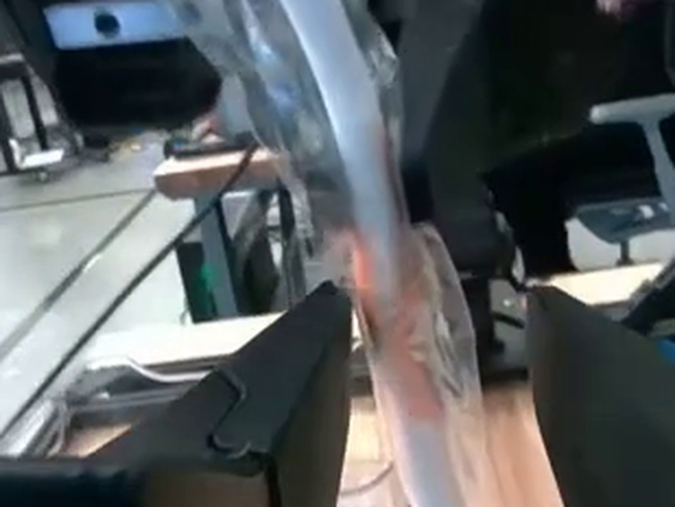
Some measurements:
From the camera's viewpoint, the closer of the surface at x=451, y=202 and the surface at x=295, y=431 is the surface at x=295, y=431.
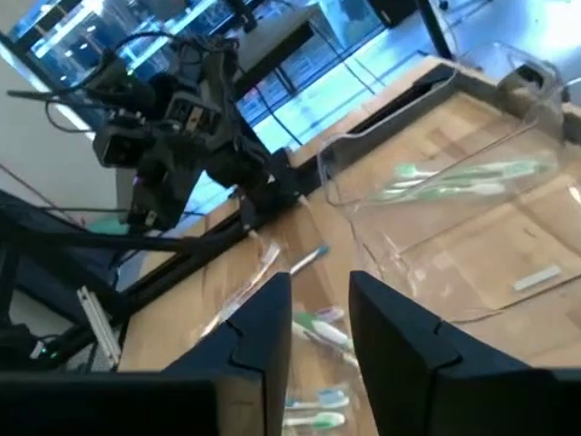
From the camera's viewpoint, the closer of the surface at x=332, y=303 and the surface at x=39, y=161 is the surface at x=332, y=303.
